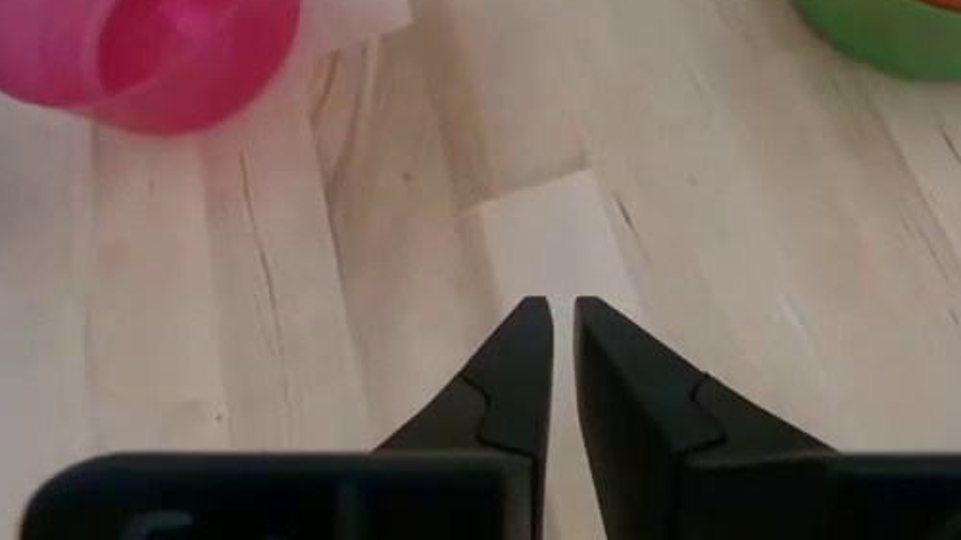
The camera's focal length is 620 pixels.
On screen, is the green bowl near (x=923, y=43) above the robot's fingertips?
yep
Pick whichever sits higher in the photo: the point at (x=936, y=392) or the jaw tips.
the jaw tips
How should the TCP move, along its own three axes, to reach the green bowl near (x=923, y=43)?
right by 10.6 centimetres, up by 4.0 centimetres and forward by 8.4 centimetres
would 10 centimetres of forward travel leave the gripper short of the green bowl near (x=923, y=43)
nope
